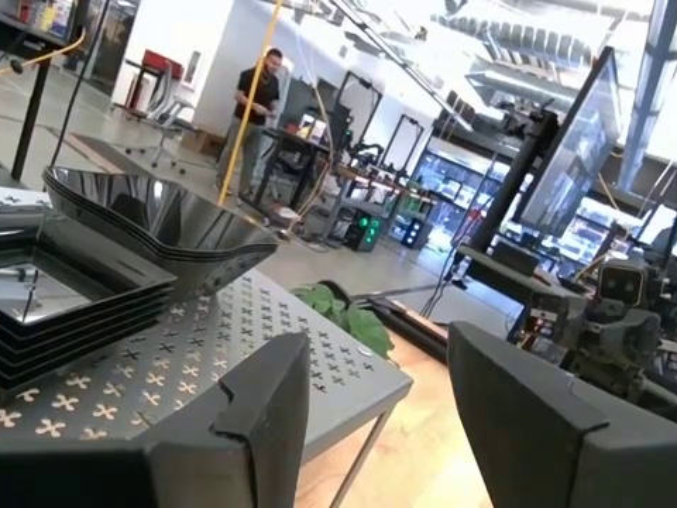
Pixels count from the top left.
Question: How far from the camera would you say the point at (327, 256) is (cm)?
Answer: 453.6 cm

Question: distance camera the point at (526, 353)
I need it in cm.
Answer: 8.6 cm

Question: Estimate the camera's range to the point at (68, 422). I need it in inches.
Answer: 4.7 in

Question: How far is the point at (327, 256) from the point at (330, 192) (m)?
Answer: 0.794 m

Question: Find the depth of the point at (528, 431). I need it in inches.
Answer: 2.8 in

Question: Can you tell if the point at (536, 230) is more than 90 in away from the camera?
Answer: No

